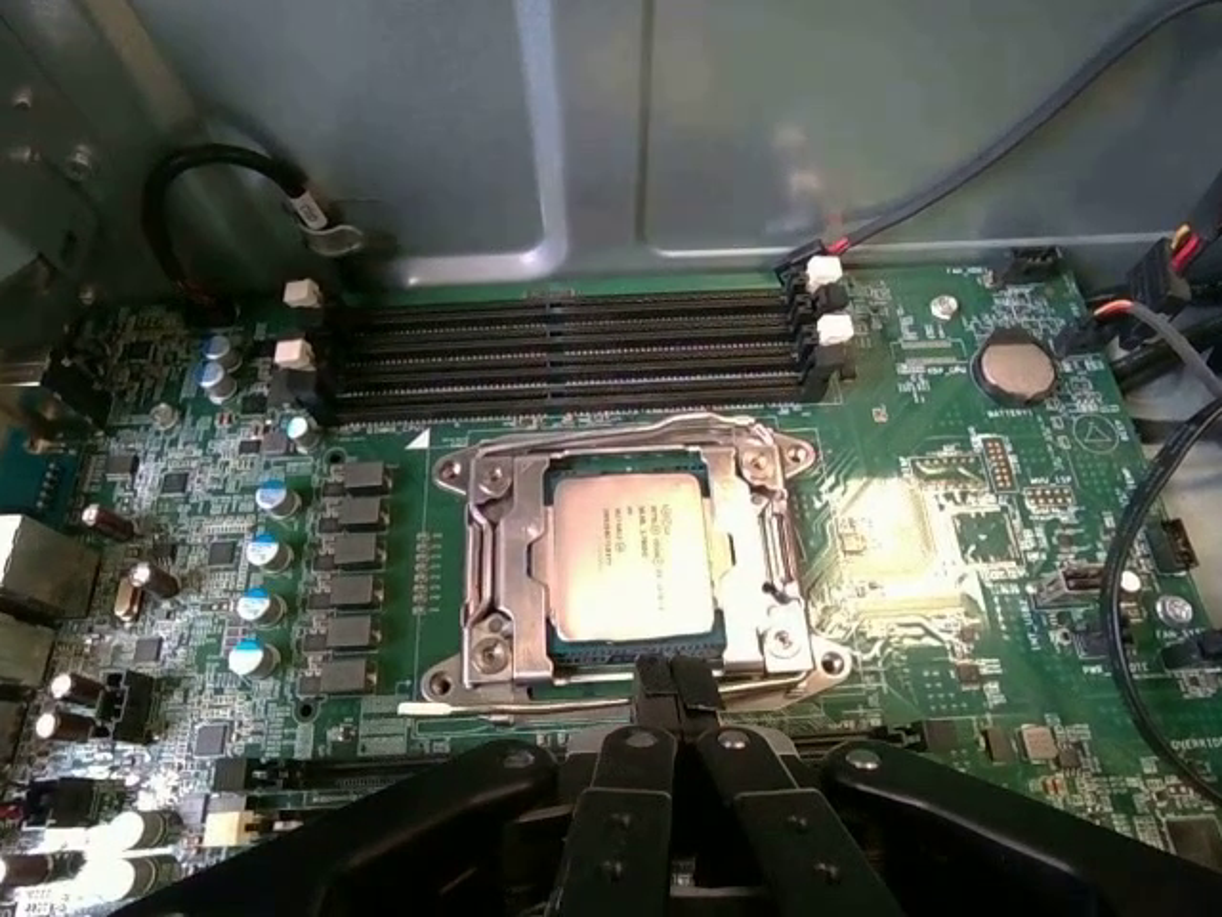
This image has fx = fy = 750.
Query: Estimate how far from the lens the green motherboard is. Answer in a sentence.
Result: The green motherboard lies at roughly 18.7 cm from the camera.
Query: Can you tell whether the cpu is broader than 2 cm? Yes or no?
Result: yes
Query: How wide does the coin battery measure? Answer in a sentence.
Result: The width across the coin battery works out to 2.3 cm.
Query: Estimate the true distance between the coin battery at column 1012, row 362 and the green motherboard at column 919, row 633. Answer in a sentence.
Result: The straight-line distance between the coin battery and the green motherboard is 8.6 cm.
